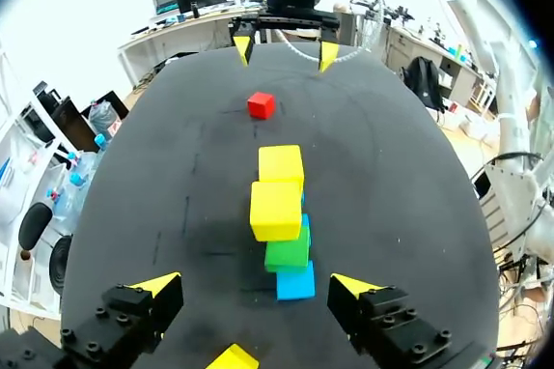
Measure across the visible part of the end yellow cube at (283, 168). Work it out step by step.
Physical span ≈ 2.9 cm
Endpoints: (259, 168), (302, 168)
Span in pixels = 302 − 259 = 43 px
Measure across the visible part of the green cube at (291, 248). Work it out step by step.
Physical span ≈ 2.9 cm
Endpoints: (266, 248), (308, 248)
Span in pixels = 308 − 266 = 42 px
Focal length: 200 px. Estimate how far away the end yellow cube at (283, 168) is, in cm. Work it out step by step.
Depth = focal length × physical span ÷ span in pixels = 200 × 2.9 ÷ 43 = 13.5 cm
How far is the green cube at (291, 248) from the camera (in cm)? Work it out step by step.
Depth = focal length × physical span ÷ span in pixels = 200 × 2.9 ÷ 42 = 13.8 cm
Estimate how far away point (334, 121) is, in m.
0.283
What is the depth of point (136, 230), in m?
0.225
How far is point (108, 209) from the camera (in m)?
0.248
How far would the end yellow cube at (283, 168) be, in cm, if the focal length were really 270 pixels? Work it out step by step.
Depth = focal length × physical span ÷ span in pixels = 270 × 2.9 ÷ 43 = 18.2 cm
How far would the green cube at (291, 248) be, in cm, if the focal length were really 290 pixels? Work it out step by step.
Depth = focal length × physical span ÷ span in pixels = 290 × 2.9 ÷ 42 = 20.0 cm
